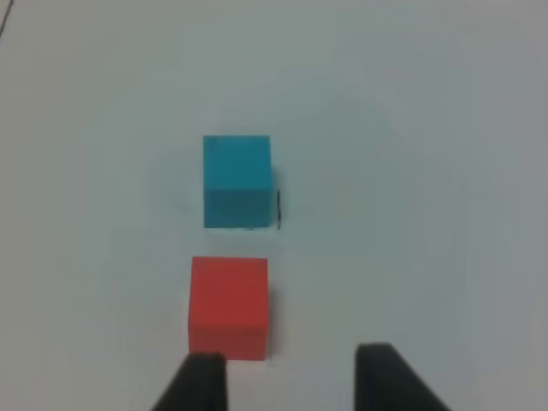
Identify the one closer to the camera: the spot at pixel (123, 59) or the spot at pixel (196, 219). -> The spot at pixel (196, 219)
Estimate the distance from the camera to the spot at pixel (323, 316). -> 406 mm
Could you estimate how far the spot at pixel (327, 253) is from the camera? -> 434 mm
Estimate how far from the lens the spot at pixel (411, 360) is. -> 393 mm
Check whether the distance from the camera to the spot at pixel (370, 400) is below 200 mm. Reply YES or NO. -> YES
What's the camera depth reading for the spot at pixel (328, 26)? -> 567 mm
